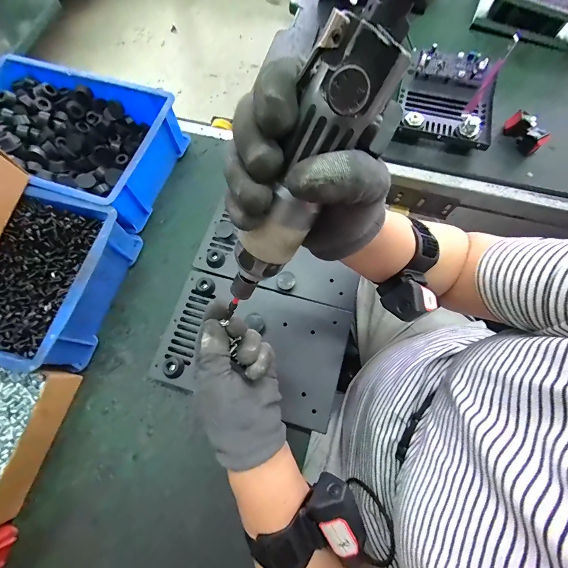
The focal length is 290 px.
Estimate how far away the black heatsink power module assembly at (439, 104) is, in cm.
48.6
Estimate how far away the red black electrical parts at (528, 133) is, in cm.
45.7
